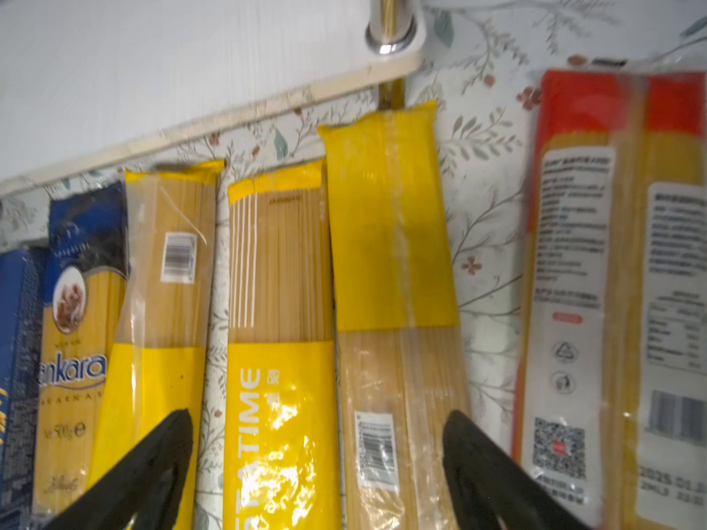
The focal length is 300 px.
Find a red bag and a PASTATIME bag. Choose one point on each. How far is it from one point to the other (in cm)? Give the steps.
Red bag: at (616, 284), depth ≈ 16.3 cm
PASTATIME bag: at (275, 284), depth ≈ 22.2 cm
Gap in the image plane ≈ 19.6 cm
Depth gap = 22.2 - 16.3 = 5.9 cm
Straight-line distance = √(gap in the image plane² + depth gap²) = √(19.6² + 5.9²) = 20.5 cm
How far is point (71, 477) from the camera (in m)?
0.231
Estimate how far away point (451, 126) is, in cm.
23.0
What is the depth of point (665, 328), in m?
0.154
